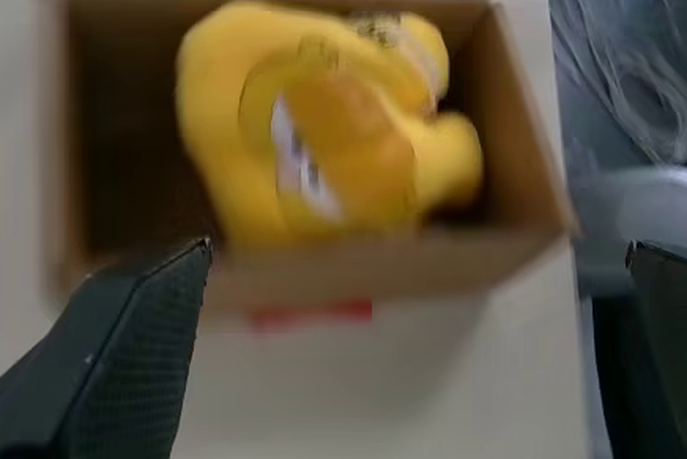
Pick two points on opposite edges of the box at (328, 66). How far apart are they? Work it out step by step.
Physical span ≈ 15.4 cm
Edge pixels: (47, 75), (517, 60)
Span in the image = √((517 - 47)² + (75 - 60)²) = 470 px
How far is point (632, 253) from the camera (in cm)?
10.5
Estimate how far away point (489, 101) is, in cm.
23.5
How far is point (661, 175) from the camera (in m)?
0.41
